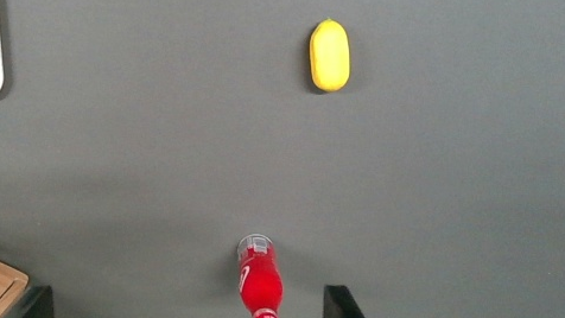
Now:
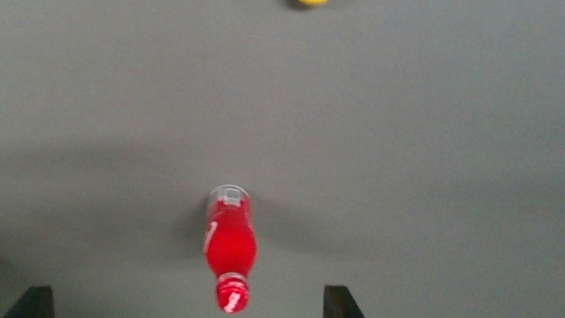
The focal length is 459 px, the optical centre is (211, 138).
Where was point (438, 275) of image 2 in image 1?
[435, 317]
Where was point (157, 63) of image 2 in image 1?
[200, 133]
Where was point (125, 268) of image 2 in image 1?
[164, 305]
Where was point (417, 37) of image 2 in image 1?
[413, 116]
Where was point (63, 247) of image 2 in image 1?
[112, 285]
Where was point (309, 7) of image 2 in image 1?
[326, 92]
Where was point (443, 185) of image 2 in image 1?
[437, 238]
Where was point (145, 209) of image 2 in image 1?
[184, 253]
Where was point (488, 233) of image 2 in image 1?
[477, 280]
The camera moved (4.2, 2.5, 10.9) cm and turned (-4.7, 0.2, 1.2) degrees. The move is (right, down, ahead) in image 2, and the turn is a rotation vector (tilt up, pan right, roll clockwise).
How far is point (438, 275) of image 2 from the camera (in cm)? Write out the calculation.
Match in image 1: (435, 317)
Lens distortion: small
Without the rotation = (435, 317) rotated by (4.7, -0.2, -1.2) degrees = (430, 270)
Disparity in x = 430 - 438 = -8 px, too small to triangulate
Depth ~ 58.5 cm
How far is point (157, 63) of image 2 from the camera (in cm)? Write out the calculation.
Match in image 1: (200, 133)
Lens distortion: small
Without the rotation = (200, 133) rotated by (4.7, -0.2, -1.2) degrees = (198, 95)
Disparity in x = 198 - 157 = 41 px
Pixels from centre = 198 - 211 = -13 px
Depth = (focal length * move right - pixels from centre * move ahead) / disparity = (459 * 4.2 - (-13) * 10.9) / 41 = (1927.8 - (-141.7)) / 41 = 2069.5 / 41 = 50.5 cm
